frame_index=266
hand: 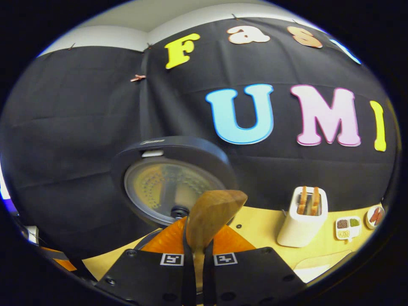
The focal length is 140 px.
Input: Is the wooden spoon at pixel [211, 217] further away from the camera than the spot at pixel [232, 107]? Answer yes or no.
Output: no
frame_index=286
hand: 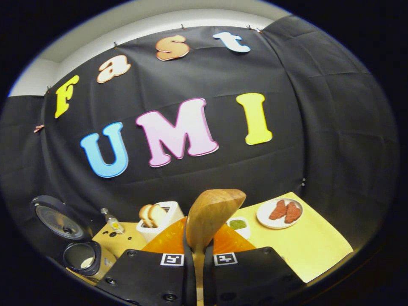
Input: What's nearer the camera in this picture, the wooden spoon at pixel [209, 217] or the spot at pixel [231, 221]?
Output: the wooden spoon at pixel [209, 217]
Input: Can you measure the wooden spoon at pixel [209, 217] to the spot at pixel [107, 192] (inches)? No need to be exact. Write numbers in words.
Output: thirty-two inches
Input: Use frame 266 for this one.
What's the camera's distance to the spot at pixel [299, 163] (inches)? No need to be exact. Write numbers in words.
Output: twenty inches
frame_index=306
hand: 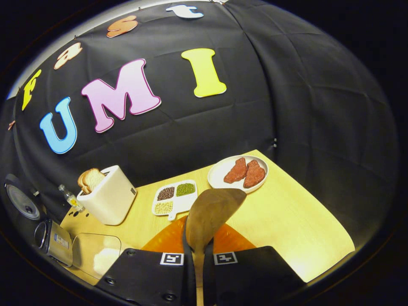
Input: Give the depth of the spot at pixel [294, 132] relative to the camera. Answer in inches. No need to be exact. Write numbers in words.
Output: twenty-four inches
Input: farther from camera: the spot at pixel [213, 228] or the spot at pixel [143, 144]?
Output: the spot at pixel [143, 144]
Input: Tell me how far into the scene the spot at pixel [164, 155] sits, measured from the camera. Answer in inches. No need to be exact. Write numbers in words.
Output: twenty-five inches
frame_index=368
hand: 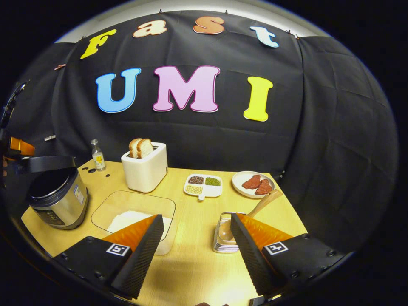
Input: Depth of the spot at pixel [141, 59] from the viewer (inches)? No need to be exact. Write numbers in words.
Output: twenty-one inches
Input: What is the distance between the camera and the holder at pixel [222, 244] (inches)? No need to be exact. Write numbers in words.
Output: nine inches
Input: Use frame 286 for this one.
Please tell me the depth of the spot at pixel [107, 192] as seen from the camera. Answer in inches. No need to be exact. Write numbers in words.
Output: twenty-five inches
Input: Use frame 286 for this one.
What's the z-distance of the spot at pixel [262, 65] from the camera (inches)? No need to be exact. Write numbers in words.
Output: twenty-five inches
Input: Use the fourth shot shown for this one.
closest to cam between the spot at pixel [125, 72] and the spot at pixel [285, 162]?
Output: the spot at pixel [125, 72]
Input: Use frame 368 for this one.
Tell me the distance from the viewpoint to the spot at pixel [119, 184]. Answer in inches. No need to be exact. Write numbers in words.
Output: twenty inches
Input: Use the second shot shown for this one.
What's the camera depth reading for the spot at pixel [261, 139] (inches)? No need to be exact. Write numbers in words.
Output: twenty-seven inches
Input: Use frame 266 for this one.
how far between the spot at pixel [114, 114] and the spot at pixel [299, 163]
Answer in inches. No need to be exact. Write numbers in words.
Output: forty-two inches
